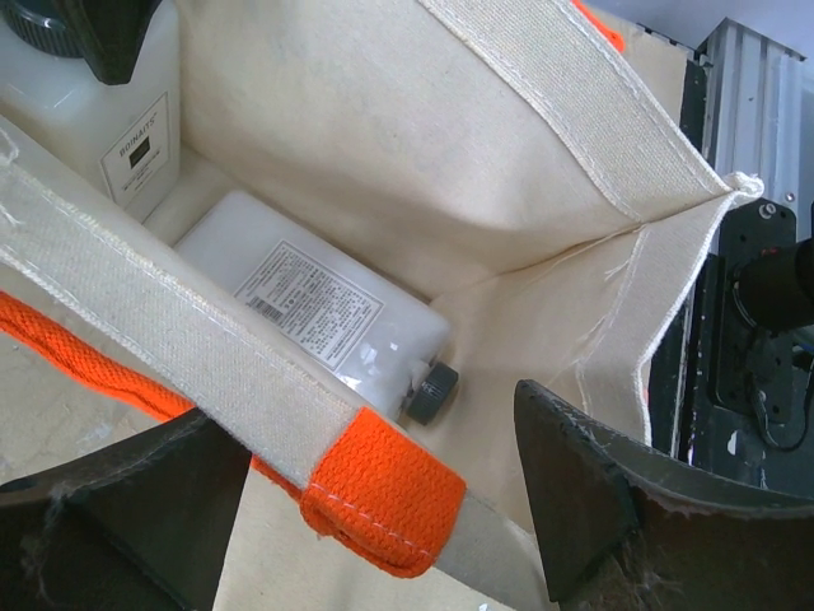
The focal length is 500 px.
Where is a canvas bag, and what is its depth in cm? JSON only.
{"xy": [476, 147], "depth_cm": 21.2}
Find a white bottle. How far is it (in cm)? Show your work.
Pixel: (372, 334)
Endpoints: (213, 209), (448, 394)
Apparent size = √((448 − 213)² + (394 − 209)²) = 299 px
True size ≈ 17.4 cm
Depth = focal length × true size ÷ apparent size = 500 × 17.4 ÷ 299 = 29.1 cm
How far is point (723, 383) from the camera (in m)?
0.388
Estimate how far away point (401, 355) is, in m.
0.269
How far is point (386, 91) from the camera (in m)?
0.208
